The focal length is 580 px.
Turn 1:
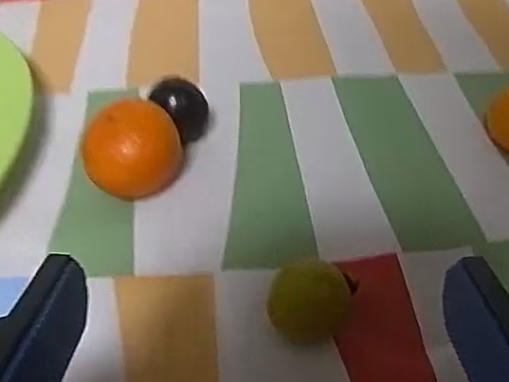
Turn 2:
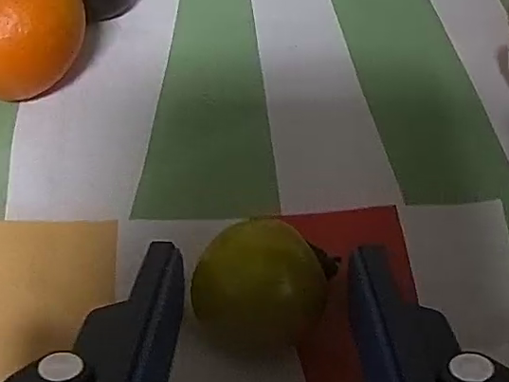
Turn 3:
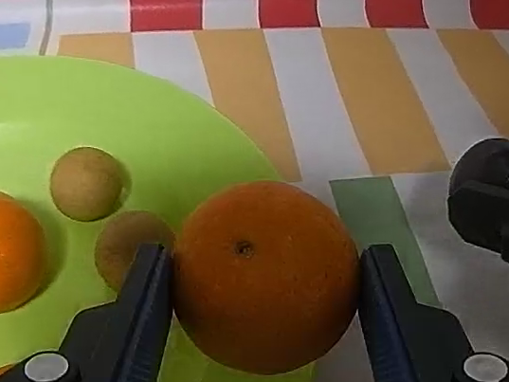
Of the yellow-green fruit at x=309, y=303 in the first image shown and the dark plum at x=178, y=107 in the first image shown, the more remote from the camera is the dark plum.
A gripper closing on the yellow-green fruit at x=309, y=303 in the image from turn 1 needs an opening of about 1.1 inches.
